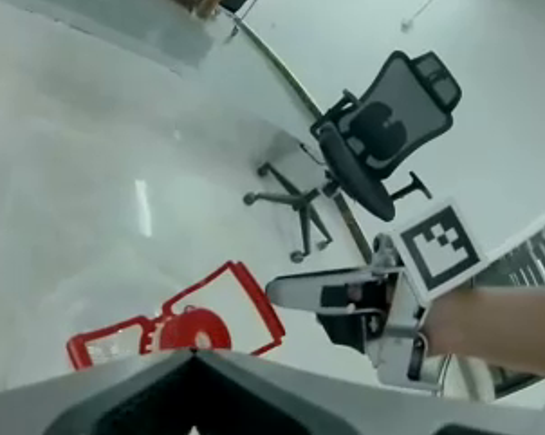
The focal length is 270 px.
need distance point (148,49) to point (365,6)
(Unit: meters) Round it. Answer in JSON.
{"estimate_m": 2.68}
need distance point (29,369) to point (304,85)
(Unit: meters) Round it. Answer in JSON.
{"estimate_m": 3.32}
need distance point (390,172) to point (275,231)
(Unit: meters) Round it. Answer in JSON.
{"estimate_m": 0.75}
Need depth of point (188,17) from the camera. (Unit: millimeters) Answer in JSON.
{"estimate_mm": 2097}
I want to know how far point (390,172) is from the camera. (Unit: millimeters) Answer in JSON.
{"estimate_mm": 1579}
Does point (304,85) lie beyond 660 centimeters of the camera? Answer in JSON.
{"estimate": false}
